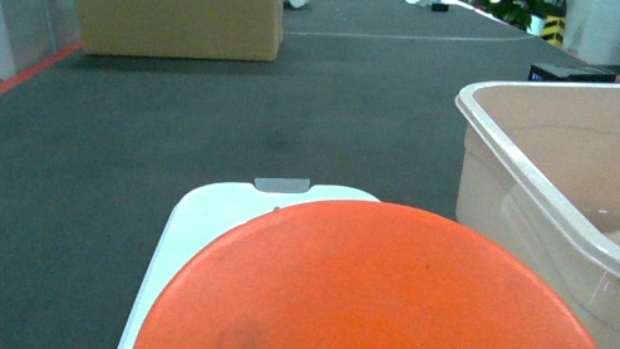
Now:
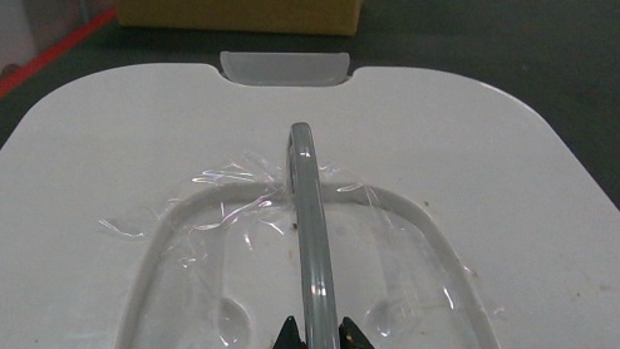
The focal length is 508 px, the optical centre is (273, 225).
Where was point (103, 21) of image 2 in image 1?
[69, 52]
